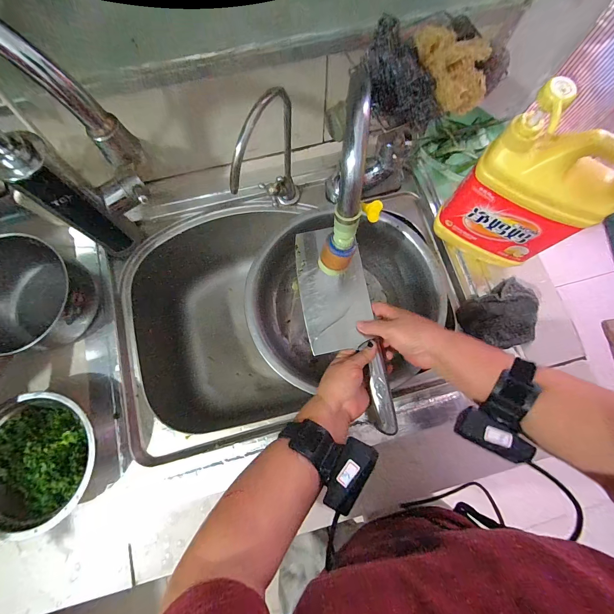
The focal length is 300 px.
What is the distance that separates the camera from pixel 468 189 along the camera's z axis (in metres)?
0.389

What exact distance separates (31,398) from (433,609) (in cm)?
49.3

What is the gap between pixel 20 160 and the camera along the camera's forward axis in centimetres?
31.0

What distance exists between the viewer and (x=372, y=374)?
0.413m

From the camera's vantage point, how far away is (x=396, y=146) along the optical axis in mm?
464

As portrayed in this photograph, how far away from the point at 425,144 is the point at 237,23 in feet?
1.157

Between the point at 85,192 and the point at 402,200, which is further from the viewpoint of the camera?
the point at 402,200

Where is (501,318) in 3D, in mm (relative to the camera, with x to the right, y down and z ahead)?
(289, 17, 450)

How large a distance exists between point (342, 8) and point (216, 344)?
1.910 ft

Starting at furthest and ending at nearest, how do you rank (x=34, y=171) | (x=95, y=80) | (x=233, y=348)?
(x=233, y=348) > (x=95, y=80) > (x=34, y=171)

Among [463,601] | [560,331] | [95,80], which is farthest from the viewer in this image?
[560,331]

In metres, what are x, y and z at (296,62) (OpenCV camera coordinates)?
(-0.014, -0.331, 0.410)

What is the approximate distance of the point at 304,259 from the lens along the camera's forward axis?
472 mm

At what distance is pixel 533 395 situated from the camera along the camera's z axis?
11.97 inches

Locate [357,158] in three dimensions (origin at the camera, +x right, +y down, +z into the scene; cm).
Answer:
(4.7, -14.1, 28.7)

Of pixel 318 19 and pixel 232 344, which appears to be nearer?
pixel 318 19

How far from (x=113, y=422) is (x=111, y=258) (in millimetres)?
259

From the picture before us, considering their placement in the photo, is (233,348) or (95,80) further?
(233,348)

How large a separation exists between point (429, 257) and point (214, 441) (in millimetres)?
448

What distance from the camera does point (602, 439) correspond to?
268 mm

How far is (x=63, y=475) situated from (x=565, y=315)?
76.5 cm

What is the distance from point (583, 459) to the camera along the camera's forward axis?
0.917 ft

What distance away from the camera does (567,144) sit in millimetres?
302
